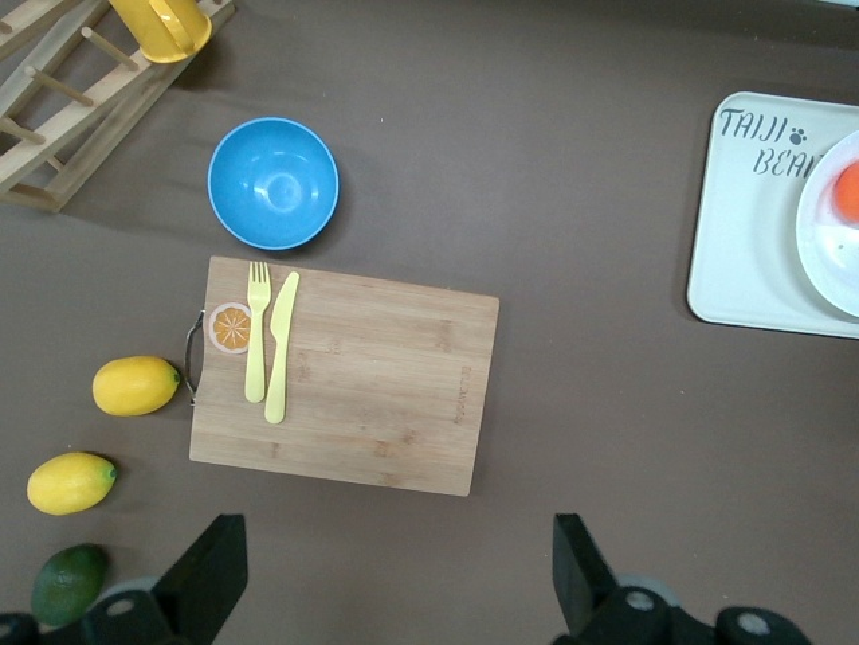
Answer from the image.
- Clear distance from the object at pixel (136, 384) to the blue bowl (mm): 159
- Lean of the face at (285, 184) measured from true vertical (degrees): 83
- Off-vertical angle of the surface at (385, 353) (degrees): 90
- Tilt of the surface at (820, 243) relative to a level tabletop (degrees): 1
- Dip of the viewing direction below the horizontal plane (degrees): 85
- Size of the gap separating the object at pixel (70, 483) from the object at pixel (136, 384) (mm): 61
